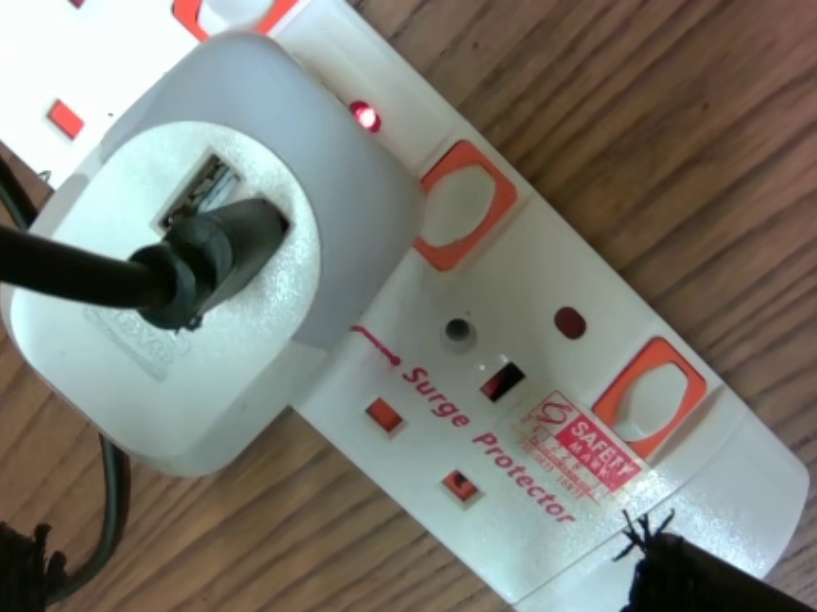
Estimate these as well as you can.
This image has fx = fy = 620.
The fingertips would draw level with the power strip seen at [520, 400] after a forward move of three centimetres.
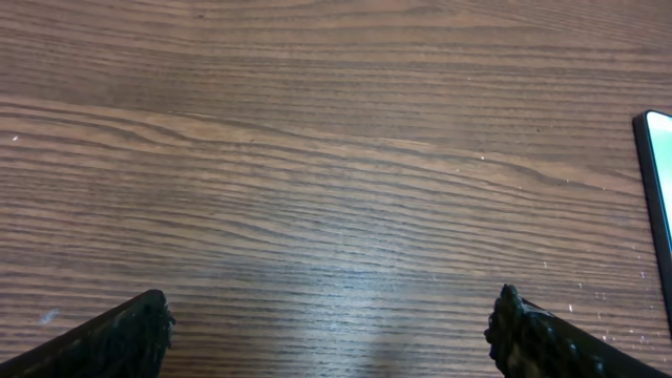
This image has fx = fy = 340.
The fingertips would draw level with the phone seen at [652, 124] after a forward move of fifteen centimetres.
